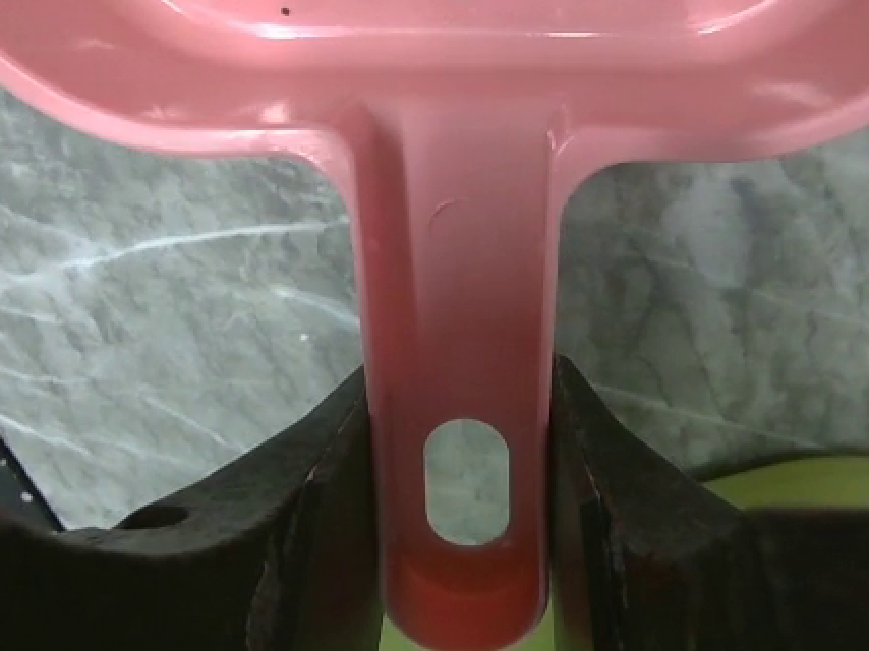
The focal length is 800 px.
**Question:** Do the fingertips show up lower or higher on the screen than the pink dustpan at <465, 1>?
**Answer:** lower

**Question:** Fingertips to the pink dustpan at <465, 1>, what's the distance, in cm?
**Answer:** 6.6

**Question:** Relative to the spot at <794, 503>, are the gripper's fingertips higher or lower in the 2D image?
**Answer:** higher

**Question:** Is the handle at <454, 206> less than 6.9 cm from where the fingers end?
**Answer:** yes

